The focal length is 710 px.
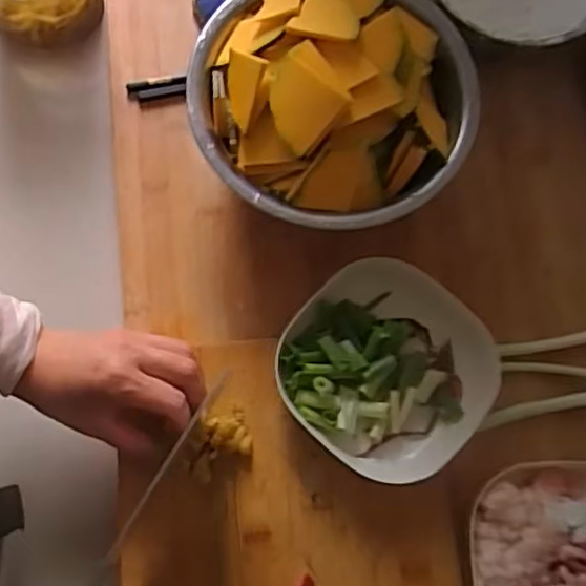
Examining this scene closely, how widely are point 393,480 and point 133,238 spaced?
27.4 centimetres

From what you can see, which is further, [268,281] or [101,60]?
[101,60]

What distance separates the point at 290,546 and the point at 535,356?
242mm

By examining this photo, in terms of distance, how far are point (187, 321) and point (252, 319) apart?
0.051 m

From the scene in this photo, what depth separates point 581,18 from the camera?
59.9cm

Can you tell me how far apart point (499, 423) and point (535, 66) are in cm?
29.1

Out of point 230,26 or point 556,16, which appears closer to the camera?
point 230,26

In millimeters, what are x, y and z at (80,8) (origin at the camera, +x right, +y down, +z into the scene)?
(-180, -240, 574)

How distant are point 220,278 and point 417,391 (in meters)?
0.174

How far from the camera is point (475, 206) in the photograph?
0.618 meters

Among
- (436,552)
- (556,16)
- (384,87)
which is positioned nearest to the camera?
(384,87)

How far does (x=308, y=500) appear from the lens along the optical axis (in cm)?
51.7

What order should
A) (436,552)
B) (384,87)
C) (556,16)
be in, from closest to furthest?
1. (384,87)
2. (436,552)
3. (556,16)

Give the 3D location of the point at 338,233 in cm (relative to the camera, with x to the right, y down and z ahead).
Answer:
(3.5, -4.8, 57.4)

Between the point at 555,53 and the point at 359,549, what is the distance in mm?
418

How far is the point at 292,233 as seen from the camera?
1.889 ft

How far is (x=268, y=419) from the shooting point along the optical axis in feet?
1.705

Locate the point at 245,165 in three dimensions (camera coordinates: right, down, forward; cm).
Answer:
(-3.5, -9.2, 50.3)

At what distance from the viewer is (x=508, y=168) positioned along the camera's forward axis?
24.28 inches

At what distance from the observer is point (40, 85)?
0.671 metres

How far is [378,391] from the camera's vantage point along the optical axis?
521 mm

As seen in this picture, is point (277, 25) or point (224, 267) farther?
point (224, 267)

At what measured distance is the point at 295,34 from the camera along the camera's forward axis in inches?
19.36
